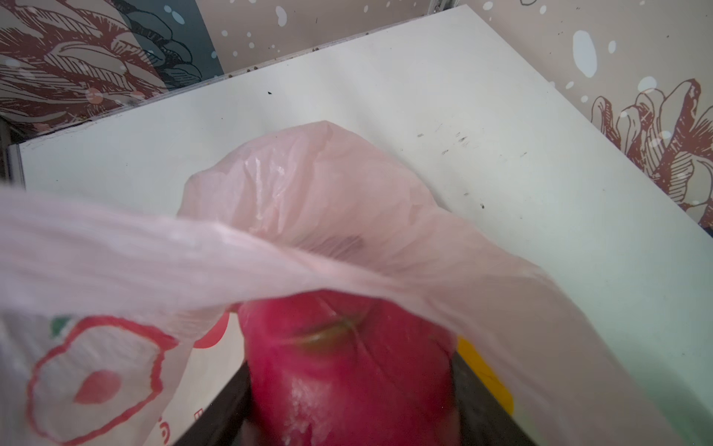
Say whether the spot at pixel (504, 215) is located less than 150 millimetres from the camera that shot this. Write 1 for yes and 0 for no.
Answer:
0
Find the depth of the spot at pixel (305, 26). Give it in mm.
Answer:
The camera sees the spot at pixel (305, 26) at a depth of 427 millimetres.
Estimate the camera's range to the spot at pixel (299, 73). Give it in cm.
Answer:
In this image, the depth of the spot at pixel (299, 73) is roughly 37 centimetres.
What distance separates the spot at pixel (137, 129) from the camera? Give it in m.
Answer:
The distance between the lens and the spot at pixel (137, 129) is 0.31 metres.
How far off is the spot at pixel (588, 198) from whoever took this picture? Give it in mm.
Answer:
In camera coordinates, the spot at pixel (588, 198) has a depth of 340 millimetres.
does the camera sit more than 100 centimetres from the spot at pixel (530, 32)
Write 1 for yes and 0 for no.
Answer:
0
